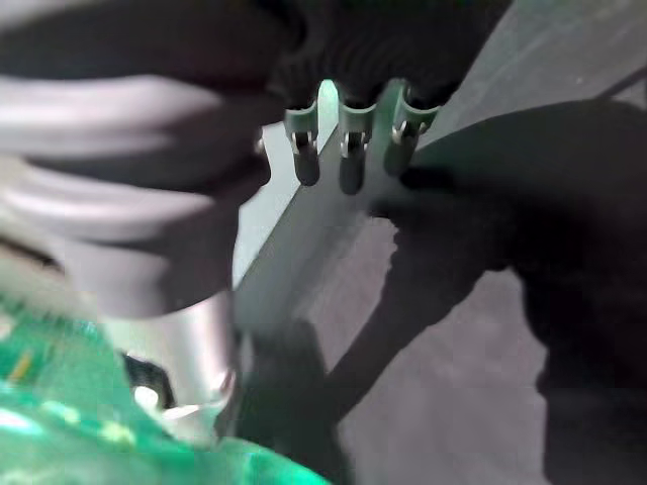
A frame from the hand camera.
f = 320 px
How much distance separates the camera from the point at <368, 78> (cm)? approximately 8.4 cm
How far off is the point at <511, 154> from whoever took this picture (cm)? approximately 10.2 cm
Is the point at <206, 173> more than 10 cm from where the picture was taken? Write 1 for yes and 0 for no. 0
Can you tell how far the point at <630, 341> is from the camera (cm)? approximately 6.3 cm
